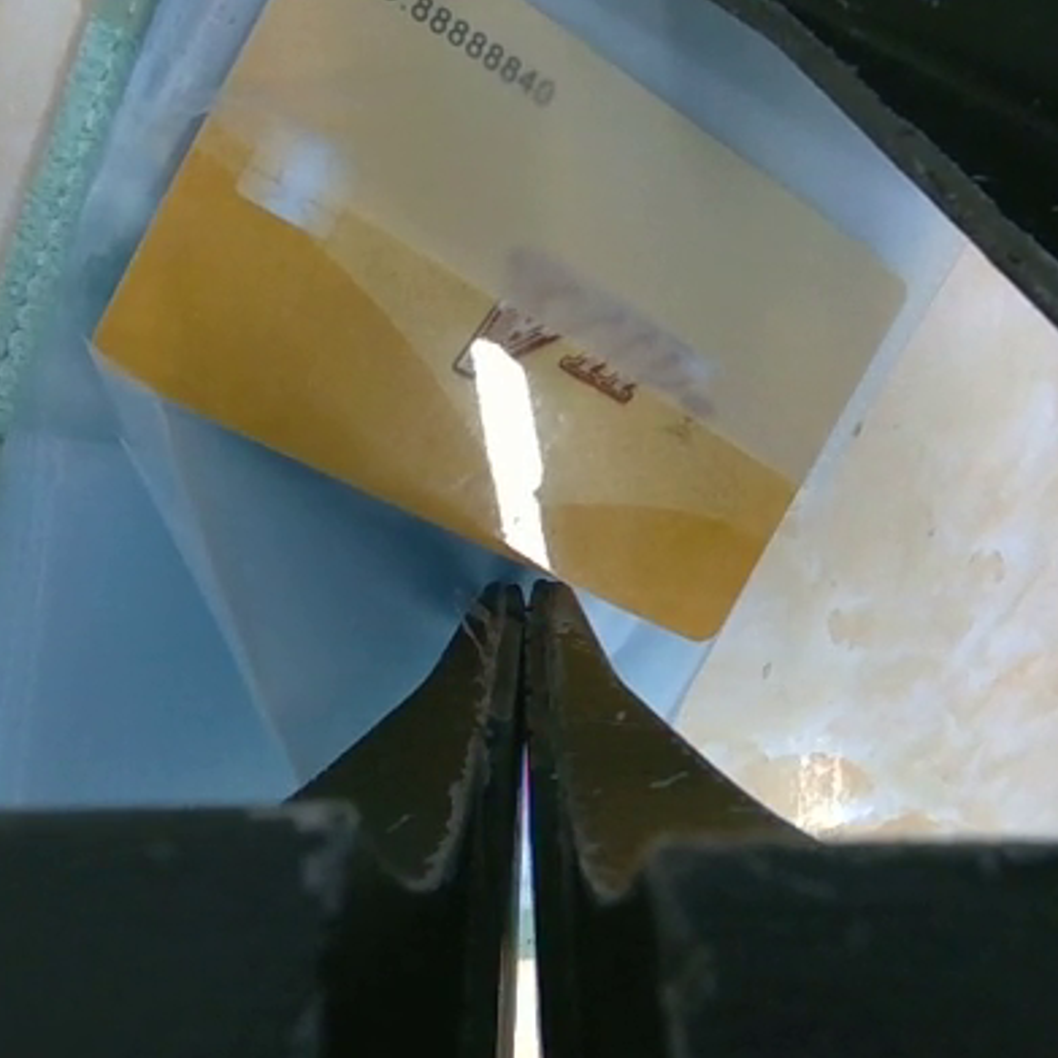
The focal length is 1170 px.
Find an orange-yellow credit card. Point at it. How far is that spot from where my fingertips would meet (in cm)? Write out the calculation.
Where the fingertips would meet: pixel (523, 609), depth ≈ 14.9 cm
Orange-yellow credit card: pixel (474, 282), depth ≈ 13.1 cm
Ahead = object depth - fingertip depth = 13.1 - 14.9 = -1.8 cm
Right of the fingertips ≈ -0.5 cm
Down from the fingertips ≈ -3.9 cm
Distance = √(ahead² + right² + down²) = √((-1.8)² + (-0.5)² + (-3.9)²) = 4.3 cm
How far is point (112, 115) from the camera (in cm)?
11.8
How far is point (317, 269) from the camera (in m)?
0.124
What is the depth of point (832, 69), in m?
0.100
